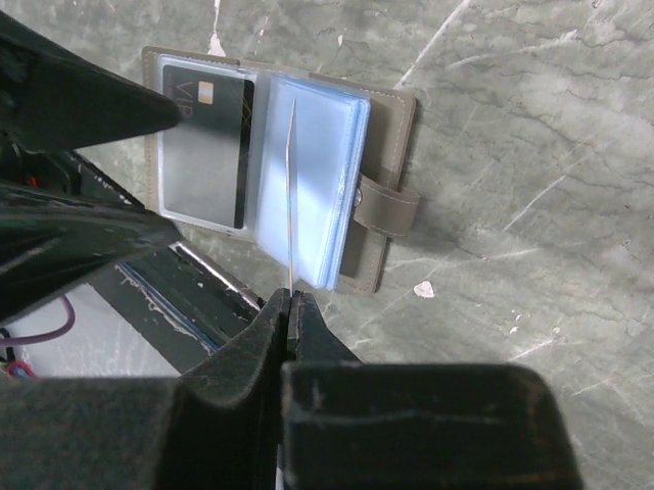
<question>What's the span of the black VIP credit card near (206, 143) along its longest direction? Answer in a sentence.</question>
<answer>A ruler laid along the black VIP credit card near (206, 143) would read about 84 mm.</answer>
